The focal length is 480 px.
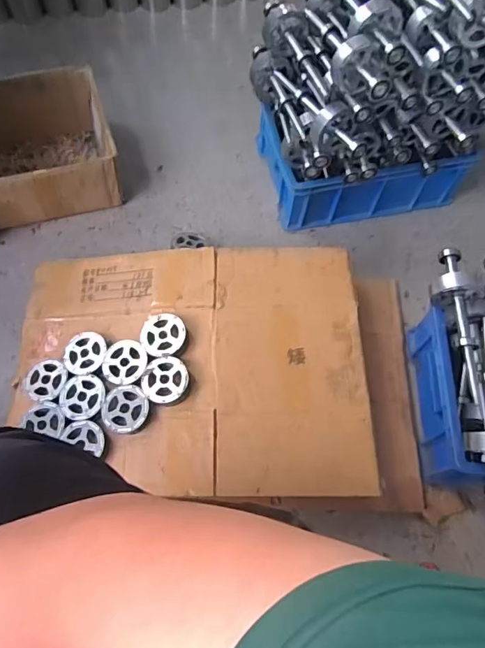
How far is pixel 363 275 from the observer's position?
1034 millimetres

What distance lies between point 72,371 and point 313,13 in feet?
2.432

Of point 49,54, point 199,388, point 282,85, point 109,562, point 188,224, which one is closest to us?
point 109,562

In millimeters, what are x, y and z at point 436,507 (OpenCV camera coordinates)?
(325, 308, 833)

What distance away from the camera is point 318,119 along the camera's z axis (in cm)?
80.0

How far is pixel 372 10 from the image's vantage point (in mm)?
717

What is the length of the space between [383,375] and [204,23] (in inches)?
47.71

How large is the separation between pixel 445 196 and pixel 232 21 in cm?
89.7

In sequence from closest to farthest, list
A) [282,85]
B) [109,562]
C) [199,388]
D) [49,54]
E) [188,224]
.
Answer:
[109,562] → [199,388] → [282,85] → [188,224] → [49,54]

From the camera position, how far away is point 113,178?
0.998 m

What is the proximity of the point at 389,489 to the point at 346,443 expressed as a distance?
131 mm

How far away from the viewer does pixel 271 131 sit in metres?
1.004

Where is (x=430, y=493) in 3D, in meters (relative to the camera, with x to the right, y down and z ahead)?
(0.320, 0.289, 0.844)

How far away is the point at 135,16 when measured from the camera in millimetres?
1424

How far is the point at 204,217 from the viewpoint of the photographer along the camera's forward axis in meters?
1.076

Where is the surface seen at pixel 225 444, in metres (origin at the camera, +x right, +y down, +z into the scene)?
(-0.029, 0.191, 0.769)

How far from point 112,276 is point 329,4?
61.4cm

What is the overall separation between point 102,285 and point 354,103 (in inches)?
21.46

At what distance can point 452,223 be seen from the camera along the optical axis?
1.123 meters

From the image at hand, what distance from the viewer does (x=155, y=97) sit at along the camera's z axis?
155.2 cm

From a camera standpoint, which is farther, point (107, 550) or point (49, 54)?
point (49, 54)

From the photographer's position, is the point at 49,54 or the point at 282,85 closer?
the point at 282,85
